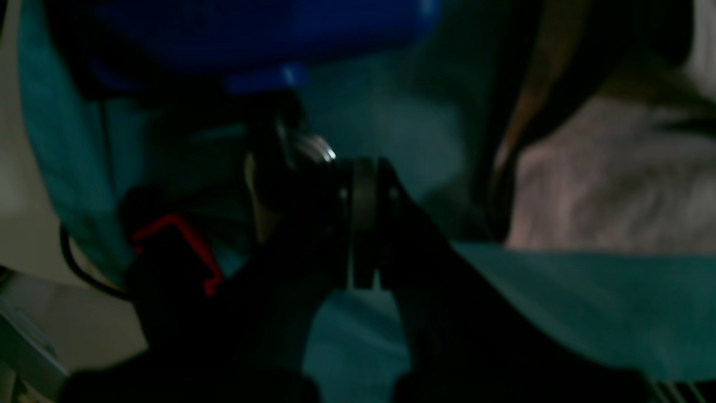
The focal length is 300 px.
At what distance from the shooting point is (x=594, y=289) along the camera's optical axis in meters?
0.134

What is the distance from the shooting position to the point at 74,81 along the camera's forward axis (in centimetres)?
10.5

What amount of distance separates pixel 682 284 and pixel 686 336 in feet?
0.102

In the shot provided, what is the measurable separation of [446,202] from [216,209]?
0.098 meters

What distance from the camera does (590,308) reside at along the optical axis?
0.451 feet

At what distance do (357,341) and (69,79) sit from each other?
0.157 metres

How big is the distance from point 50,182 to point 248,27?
97 millimetres

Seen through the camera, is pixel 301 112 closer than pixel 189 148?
Yes

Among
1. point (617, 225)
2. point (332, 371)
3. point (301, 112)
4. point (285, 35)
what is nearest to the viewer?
point (285, 35)

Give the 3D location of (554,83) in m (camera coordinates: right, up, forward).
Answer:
(0.066, 0.042, 0.105)

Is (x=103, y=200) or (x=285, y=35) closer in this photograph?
(x=285, y=35)

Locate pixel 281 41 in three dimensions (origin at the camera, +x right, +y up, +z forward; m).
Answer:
(-0.022, 0.043, 0.080)

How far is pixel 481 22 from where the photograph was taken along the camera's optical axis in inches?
4.03

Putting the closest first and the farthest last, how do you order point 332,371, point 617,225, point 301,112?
point 301,112
point 617,225
point 332,371

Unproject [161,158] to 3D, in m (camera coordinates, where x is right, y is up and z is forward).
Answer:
(-0.084, 0.019, 0.125)

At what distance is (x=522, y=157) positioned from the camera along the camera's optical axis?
0.114m

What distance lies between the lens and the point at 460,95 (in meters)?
0.111

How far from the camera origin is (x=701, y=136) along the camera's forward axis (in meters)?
0.109

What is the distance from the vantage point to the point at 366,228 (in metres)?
0.095

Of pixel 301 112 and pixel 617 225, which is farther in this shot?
pixel 617 225

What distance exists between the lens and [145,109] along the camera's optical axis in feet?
0.388

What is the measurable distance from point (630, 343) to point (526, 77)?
13.6cm

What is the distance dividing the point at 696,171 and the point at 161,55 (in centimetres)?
18.7
